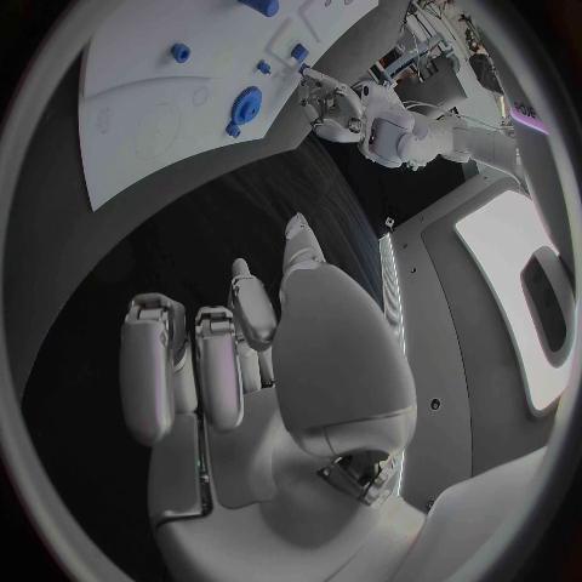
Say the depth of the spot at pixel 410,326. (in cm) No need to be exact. 148 centimeters
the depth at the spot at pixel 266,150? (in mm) 460 millimeters
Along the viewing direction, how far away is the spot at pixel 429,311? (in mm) 1373 millimeters
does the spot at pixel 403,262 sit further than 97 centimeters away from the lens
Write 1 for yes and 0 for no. 1
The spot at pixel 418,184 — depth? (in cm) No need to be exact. 225 centimeters
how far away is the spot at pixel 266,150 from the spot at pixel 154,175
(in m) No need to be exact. 0.40 meters
